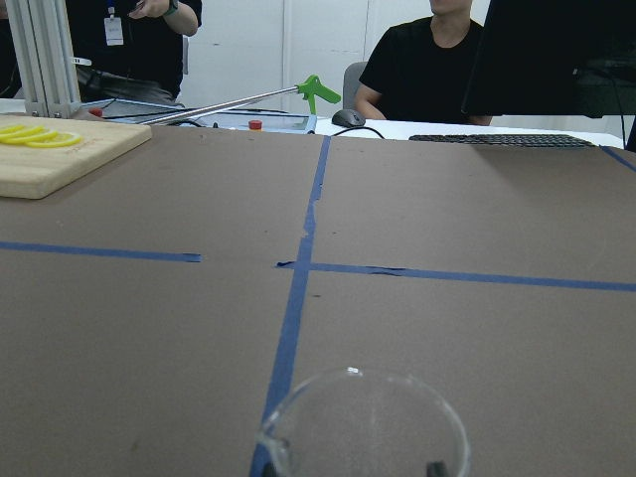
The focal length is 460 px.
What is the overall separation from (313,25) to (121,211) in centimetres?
222.7

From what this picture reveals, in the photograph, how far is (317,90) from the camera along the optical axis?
4.127 ft

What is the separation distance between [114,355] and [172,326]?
0.108 feet

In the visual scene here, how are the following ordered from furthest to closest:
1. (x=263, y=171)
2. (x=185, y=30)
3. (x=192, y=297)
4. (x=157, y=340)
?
(x=185, y=30) > (x=263, y=171) > (x=192, y=297) > (x=157, y=340)

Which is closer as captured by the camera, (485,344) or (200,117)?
(485,344)

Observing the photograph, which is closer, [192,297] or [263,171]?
[192,297]

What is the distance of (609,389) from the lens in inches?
8.86

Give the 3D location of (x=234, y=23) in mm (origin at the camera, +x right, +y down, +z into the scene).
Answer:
(-437, -1097, 2357)

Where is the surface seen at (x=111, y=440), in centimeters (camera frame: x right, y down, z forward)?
(-8.3, 8.1, 18.3)

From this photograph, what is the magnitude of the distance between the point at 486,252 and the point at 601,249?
0.100 metres

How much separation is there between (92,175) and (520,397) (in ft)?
1.419

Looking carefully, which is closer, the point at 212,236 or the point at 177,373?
the point at 177,373

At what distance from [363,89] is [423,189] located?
128.0 centimetres

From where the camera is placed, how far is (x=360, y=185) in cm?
48.5

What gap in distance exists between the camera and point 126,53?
1.536 m

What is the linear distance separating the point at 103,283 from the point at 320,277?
13.7 centimetres

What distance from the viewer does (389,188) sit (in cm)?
48.0

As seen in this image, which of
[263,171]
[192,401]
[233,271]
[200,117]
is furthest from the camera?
[200,117]

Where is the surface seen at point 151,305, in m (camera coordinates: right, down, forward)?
(-0.098, 0.040, 0.268)

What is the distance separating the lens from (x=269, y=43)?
2.390 meters

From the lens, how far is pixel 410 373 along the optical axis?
0.227m

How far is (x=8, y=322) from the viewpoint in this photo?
9.70 inches

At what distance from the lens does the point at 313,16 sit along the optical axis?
2.328 m
